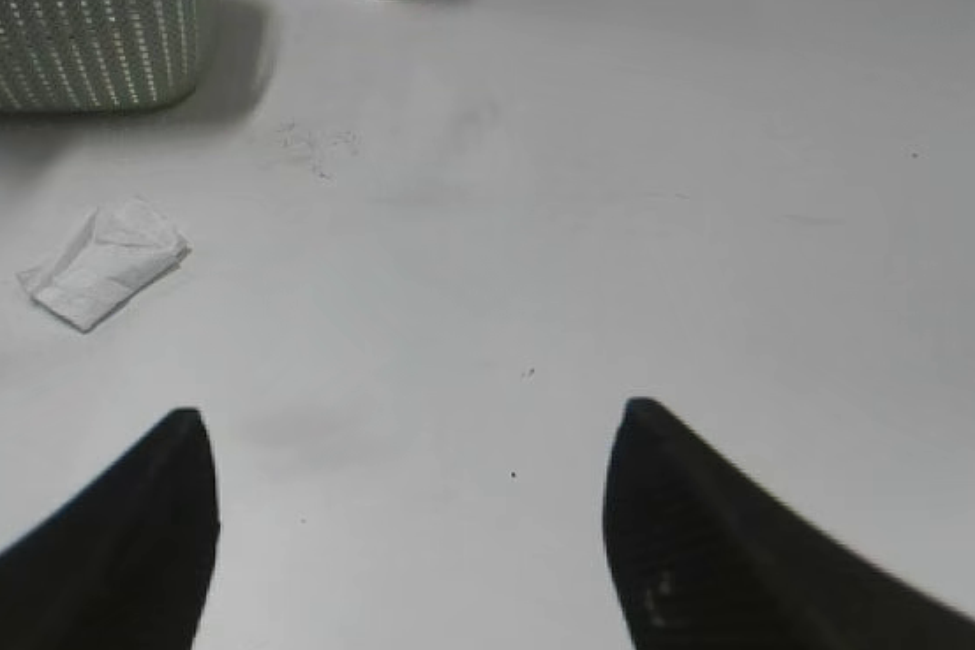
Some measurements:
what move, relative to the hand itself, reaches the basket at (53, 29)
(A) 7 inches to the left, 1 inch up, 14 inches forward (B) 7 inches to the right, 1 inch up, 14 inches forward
A
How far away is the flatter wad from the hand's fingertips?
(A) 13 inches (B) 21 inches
A
